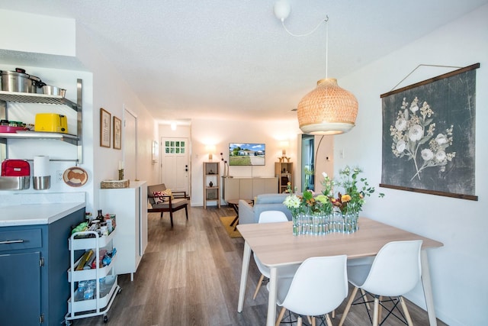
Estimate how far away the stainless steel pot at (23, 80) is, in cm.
170.8
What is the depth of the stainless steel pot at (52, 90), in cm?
180.2
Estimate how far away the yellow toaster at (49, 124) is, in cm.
177.4
